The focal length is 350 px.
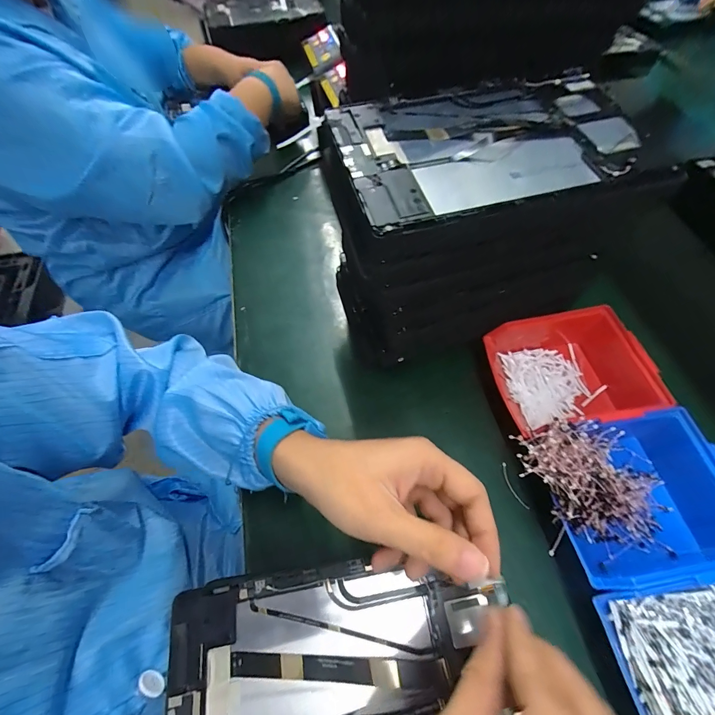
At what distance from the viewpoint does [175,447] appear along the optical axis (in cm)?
28.2

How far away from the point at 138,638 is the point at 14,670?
0.313ft

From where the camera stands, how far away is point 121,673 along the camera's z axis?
0.252 metres

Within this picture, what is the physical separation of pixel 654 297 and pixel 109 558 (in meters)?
0.870

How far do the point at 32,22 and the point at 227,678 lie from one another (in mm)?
708

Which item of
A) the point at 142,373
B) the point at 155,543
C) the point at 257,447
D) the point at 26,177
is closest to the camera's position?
the point at 257,447

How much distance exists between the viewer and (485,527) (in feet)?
0.704

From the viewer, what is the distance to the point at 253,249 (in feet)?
1.727

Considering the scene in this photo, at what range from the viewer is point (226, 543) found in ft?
1.443

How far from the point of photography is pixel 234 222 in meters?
0.558

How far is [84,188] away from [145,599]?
49.8 cm

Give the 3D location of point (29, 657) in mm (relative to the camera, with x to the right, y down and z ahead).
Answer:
(-187, 171, 201)

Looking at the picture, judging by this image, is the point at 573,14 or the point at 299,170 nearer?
the point at 573,14

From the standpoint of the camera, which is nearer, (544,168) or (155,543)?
(544,168)

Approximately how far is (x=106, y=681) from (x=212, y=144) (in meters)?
0.587

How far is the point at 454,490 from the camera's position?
0.730 ft

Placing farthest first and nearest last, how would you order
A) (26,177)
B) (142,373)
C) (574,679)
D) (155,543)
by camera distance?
1. (26,177)
2. (155,543)
3. (142,373)
4. (574,679)

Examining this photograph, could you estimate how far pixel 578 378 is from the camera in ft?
1.299

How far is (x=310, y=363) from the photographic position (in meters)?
0.421

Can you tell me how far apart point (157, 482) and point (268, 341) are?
0.845ft

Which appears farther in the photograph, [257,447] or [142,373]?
[142,373]

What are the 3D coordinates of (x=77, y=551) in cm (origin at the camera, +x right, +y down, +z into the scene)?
(-20.6, 14.2, 25.8)

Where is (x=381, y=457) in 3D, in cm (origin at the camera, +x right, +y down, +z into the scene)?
(1.5, 6.4, 22.5)
